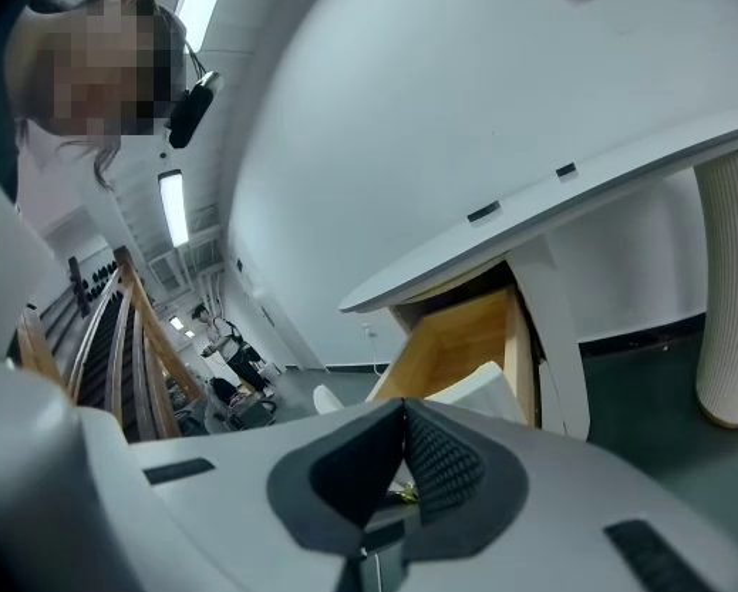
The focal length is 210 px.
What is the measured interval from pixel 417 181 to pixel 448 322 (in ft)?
2.232

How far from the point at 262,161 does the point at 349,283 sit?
1.261 metres

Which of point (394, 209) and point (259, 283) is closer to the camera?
point (394, 209)

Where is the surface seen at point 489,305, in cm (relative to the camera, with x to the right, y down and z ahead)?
(23.5, 1.9, 37.8)

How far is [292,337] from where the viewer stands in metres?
3.087

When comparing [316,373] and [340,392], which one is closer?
[340,392]

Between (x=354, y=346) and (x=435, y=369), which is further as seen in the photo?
(x=354, y=346)

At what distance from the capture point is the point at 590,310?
582mm

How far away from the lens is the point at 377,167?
36.73 inches

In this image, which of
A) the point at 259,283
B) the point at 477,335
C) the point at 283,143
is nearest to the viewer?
the point at 477,335

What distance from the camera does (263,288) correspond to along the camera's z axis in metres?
2.865

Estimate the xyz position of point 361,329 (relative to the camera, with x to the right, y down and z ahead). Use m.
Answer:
(-0.059, 0.266, 1.712)

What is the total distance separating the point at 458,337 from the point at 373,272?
2.956ft

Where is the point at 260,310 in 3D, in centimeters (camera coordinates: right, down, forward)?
(-185.0, 25.6, 357.5)

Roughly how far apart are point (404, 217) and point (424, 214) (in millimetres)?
110

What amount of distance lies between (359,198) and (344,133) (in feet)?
1.150

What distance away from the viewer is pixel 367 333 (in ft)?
5.560

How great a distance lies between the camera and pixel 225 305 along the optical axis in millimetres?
5821

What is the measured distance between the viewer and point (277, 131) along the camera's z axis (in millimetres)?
1262

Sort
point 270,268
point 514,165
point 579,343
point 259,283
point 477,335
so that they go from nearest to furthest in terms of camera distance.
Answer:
point 477,335 < point 514,165 < point 579,343 < point 270,268 < point 259,283

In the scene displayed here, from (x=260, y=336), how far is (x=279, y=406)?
233.5 cm

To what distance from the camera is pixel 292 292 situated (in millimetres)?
2275

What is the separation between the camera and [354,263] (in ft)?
4.527
